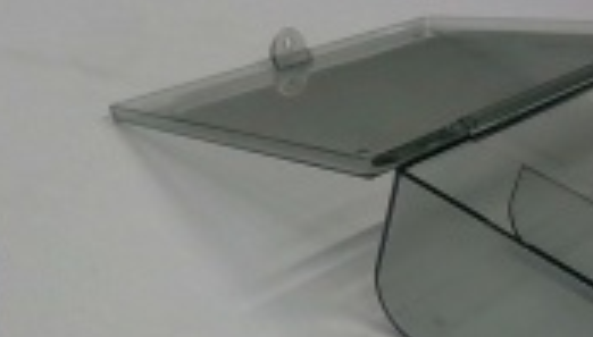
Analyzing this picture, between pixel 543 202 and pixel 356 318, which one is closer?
pixel 356 318

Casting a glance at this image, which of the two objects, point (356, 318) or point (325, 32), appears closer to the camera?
point (356, 318)

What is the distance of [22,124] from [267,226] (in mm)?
100

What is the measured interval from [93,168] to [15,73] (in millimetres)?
78

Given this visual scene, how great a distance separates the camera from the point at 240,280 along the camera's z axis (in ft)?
0.66

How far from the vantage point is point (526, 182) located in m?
0.22

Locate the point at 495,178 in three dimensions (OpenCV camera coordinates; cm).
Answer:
(5.5, 0.3, 21.2)

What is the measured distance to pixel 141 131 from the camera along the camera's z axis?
263mm

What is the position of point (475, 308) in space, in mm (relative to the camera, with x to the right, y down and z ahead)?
(40, 32, 168)

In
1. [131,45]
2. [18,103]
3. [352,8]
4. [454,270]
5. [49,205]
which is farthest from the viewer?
[352,8]

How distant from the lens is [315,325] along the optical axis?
19.1 centimetres

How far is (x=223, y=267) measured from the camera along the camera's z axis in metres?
0.21

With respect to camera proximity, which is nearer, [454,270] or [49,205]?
[454,270]

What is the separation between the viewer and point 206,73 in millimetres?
311

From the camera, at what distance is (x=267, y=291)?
0.20 meters

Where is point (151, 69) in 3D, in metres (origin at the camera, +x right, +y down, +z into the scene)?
(-0.060, -0.040, 0.307)

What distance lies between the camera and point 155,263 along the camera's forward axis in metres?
0.20

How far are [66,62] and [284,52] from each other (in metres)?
0.09

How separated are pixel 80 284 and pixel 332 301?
0.07 metres

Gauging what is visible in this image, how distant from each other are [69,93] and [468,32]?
19.9cm

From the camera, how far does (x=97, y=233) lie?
8.32 inches

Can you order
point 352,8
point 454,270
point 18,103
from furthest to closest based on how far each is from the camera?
point 352,8 > point 18,103 > point 454,270
